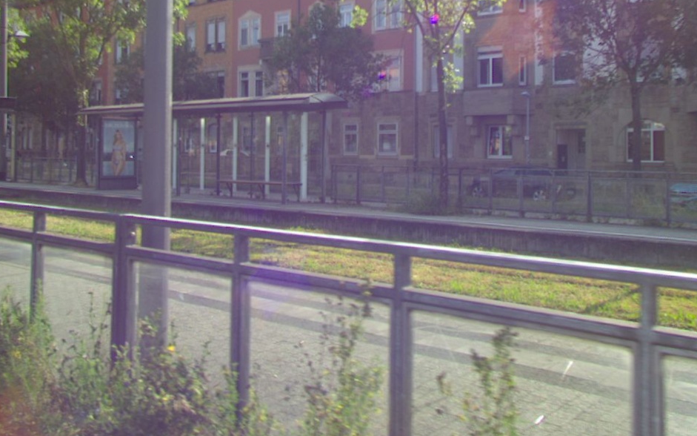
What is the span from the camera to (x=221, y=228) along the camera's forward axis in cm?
1523

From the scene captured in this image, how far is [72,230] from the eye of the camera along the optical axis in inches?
579

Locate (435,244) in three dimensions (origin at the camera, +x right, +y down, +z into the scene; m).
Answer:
(1.45, 0.41, 12.71)

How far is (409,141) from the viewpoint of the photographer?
40873mm

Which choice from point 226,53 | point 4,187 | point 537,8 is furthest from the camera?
point 226,53

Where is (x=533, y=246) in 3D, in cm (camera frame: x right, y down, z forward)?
(291, 42, 1197)

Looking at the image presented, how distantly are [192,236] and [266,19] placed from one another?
36064 mm

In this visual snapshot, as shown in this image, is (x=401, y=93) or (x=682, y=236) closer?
(x=682, y=236)

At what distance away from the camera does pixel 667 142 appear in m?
37.7

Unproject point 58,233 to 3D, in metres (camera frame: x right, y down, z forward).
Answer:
(-5.49, 0.29, 13.89)

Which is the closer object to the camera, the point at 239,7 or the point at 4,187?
the point at 4,187

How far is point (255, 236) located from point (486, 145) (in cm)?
2621

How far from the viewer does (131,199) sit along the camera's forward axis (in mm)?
19075

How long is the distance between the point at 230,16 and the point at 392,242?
131 feet

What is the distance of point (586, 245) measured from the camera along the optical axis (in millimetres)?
11467

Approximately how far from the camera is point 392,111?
41.6 meters

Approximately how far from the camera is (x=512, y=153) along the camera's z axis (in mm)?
42065

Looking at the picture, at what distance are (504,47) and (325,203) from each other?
20.6 metres

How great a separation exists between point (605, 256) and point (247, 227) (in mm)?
7112

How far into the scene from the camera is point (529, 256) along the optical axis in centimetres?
1155

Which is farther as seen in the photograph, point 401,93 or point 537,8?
point 401,93

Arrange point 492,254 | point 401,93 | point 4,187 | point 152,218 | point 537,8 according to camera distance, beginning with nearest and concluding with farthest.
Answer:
point 492,254 < point 152,218 < point 537,8 < point 4,187 < point 401,93

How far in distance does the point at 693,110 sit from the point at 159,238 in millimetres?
25806
